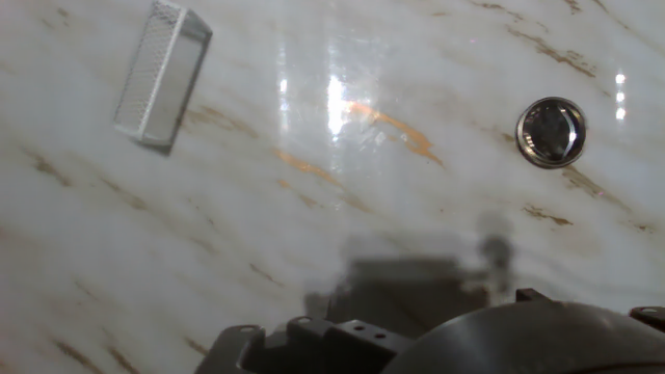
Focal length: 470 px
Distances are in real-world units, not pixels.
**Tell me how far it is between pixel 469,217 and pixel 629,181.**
0.146 metres

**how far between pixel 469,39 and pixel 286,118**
0.178 metres

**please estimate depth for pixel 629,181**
0.423 metres

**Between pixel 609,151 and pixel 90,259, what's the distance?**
0.480 metres

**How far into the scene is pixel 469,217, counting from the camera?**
0.427 metres

